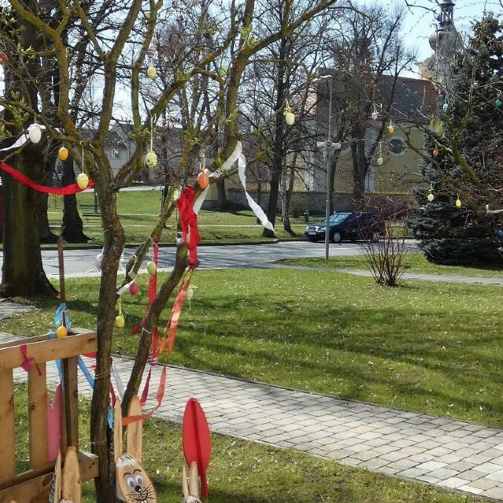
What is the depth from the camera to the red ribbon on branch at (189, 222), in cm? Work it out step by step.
Edge pixels: (185, 186), (192, 268)
Real size across the view ~ 36.7 cm
Apparent size = sqrt((192 - 185)**2 + (268 - 186)**2) = 82 px
Focal length ~ 850 px
Distance from the camera = focal length * real size / apparent size = 850 * 36.7 / 82 = 380.4 cm
